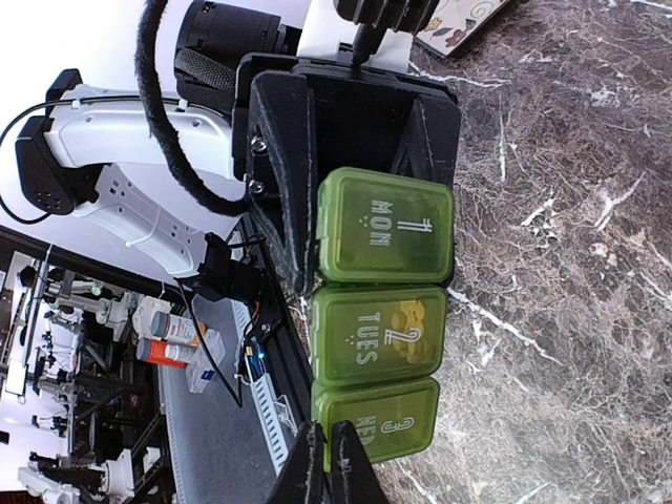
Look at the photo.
Considering only the image's vertical axis, the way the green container at (383, 225) lies from the green plastic compartment box at (393, 417) is up.
Decreasing the gripper's distance from the green plastic compartment box at (393, 417) requires a lateral move to the right.
Horizontally, the gripper falls on this side of the green container at (383, 225) in the photo: left
